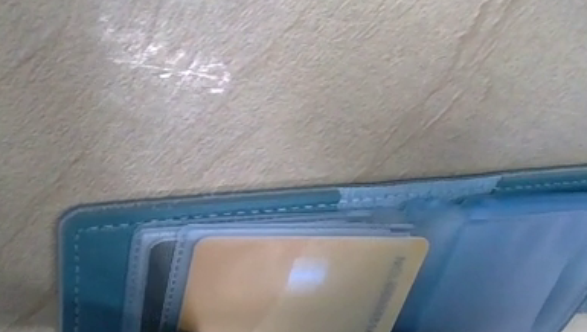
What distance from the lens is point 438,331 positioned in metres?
0.18

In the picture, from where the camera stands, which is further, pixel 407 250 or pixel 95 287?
pixel 407 250

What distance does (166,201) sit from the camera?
12.6cm

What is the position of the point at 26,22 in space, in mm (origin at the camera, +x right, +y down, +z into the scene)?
(-39, -21, 95)

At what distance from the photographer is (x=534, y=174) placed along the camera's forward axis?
0.552 ft

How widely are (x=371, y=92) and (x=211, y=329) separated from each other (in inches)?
2.43

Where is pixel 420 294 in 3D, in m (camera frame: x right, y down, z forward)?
(0.032, 0.033, 0.169)

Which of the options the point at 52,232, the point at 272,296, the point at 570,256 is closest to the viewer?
the point at 52,232

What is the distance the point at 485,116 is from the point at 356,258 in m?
0.04

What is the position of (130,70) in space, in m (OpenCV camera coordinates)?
(-0.027, -0.015, 0.107)

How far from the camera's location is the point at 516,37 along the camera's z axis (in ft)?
0.46

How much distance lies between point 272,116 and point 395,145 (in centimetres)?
3.2

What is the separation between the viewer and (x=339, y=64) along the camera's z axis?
12.4 cm

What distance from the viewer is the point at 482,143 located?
0.508 feet

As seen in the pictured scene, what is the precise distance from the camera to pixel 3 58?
0.10 meters

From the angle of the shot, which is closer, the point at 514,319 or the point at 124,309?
the point at 124,309

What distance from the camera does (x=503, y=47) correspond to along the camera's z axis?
0.14m

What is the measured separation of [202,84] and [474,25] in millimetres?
54

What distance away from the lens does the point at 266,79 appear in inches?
4.70

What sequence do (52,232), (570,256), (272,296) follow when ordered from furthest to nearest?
(570,256), (272,296), (52,232)

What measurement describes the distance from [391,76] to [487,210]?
0.166ft

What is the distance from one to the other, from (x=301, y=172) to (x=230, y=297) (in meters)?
0.03

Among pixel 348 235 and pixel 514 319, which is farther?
pixel 514 319
